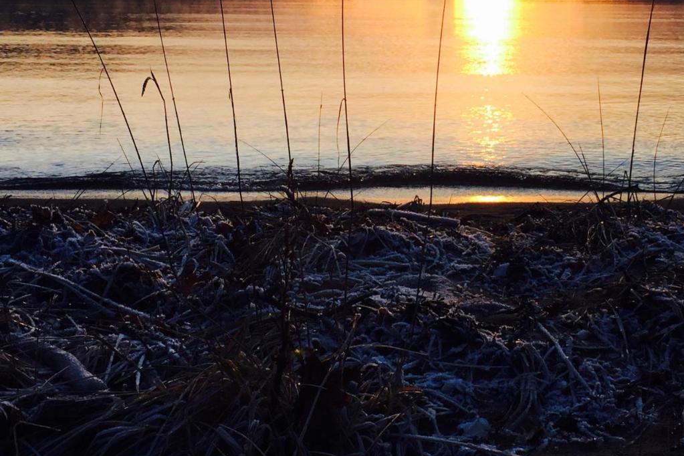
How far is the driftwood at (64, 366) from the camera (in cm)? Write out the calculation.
Opposite edges: (18, 334), (99, 392)
True size ≈ 40.0 cm
Size in pixels = sqrt((99 - 18)^2 + (392 - 334)^2) = 100 px
Focal length ≈ 790 px
Depth = focal length * true size / size in pixels = 790 * 40.0 / 100 = 316.0 cm
